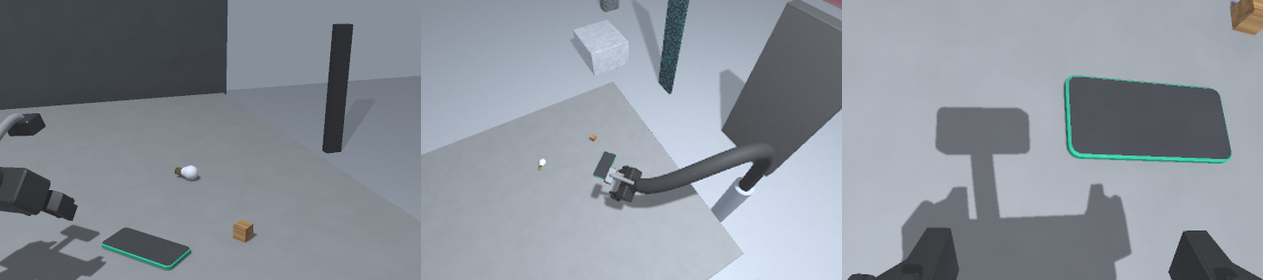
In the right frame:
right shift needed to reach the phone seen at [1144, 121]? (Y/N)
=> Y
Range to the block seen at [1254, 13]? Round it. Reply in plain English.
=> 0.28 m from the camera.
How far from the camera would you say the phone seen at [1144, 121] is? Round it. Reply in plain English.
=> Around 0.24 m.
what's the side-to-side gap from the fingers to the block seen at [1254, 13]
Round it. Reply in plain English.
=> Estimate: 0.19 m to the right.
